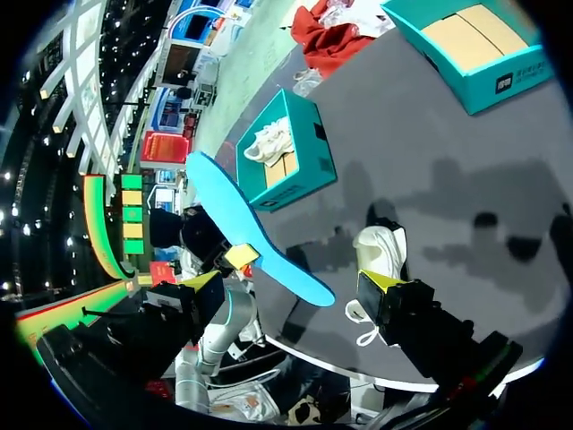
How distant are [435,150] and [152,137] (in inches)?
327.44

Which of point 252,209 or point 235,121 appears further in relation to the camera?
point 235,121

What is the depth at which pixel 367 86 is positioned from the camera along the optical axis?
0.425 m

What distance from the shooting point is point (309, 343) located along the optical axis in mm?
581

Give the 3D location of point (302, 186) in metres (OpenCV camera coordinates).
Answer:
(0.033, -0.056, 0.548)

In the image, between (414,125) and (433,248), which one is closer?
(433,248)

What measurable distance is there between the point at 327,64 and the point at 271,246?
6.481 feet

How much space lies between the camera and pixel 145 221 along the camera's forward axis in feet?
18.883

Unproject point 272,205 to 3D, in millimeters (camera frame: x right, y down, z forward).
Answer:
(-67, -2, 707)

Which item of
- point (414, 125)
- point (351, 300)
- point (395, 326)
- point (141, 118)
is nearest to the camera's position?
point (395, 326)

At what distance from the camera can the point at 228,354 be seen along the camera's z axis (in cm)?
160.2

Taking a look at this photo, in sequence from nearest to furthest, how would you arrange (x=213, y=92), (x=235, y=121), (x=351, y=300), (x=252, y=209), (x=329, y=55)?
(x=252, y=209), (x=351, y=300), (x=329, y=55), (x=235, y=121), (x=213, y=92)

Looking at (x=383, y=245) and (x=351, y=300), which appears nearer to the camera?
(x=383, y=245)

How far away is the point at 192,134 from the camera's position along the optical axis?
20.669 feet

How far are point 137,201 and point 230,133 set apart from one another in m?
5.352

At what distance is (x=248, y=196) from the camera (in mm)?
753

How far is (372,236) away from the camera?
0.328 m

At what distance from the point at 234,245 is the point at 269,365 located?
223.7 cm

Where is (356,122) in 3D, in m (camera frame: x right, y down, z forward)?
(0.182, -0.230, 0.464)

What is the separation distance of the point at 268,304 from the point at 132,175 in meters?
7.966

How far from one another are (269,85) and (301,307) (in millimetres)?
2948

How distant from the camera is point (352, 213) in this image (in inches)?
18.88

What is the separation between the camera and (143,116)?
5445 millimetres
